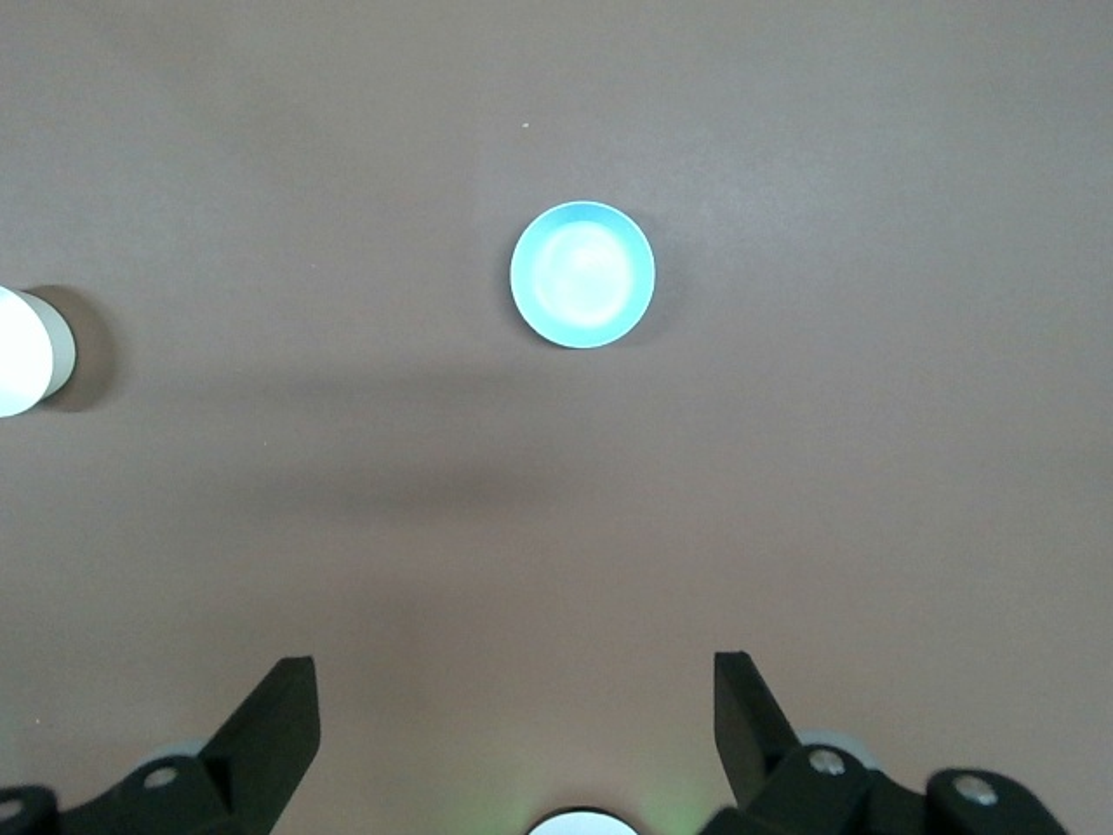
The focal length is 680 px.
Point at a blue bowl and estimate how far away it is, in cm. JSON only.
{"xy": [581, 265], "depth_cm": 59.3}
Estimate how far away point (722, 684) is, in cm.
14.2
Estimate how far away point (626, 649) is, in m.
0.675
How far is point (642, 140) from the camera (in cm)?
57.2
